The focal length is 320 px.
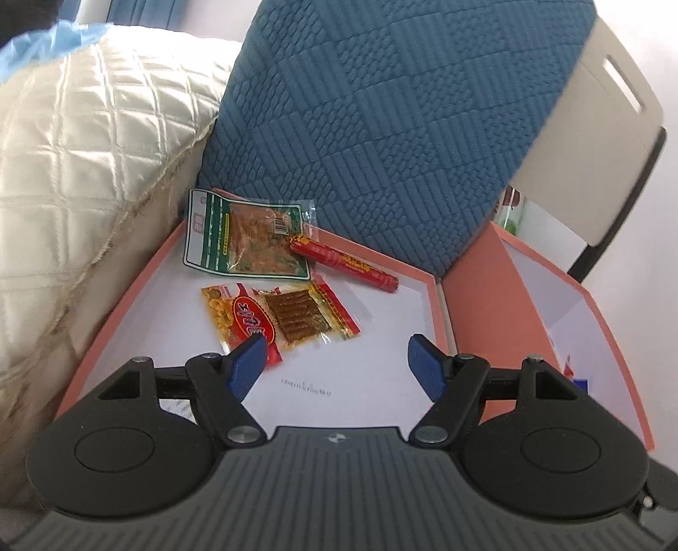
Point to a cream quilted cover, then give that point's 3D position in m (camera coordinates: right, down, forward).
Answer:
[85,170], at (-0.181, -0.068, 0.159)

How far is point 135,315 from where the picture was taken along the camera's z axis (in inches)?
8.98

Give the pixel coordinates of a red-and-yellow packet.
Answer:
[280,320]

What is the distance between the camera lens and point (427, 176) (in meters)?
0.347

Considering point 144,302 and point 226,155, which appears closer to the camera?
point 144,302

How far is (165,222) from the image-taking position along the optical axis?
0.282 m

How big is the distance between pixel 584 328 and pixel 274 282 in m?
0.548

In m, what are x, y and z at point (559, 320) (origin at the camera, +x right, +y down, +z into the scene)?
(0.431, 0.106, 0.516)

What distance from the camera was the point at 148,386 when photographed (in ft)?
0.232

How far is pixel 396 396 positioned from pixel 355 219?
21.5 centimetres

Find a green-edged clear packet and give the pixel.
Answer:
(246, 242)

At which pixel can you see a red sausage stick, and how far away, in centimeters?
(345, 263), 36.3 centimeters

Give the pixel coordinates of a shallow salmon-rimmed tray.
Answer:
(432, 305)

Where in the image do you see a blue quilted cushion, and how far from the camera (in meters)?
(382,127), 0.310 meters

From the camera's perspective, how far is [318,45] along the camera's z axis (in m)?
0.249

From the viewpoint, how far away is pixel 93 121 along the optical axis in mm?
159

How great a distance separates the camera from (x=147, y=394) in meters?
0.068

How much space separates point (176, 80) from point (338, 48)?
156 mm

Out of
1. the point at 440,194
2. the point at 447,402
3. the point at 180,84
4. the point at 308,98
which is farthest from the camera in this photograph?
the point at 440,194

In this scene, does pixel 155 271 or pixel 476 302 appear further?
pixel 476 302

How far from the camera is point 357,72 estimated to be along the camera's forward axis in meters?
0.269

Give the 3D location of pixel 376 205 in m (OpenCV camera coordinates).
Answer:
(0.040, -0.075, 0.377)

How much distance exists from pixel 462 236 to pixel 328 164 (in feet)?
0.646
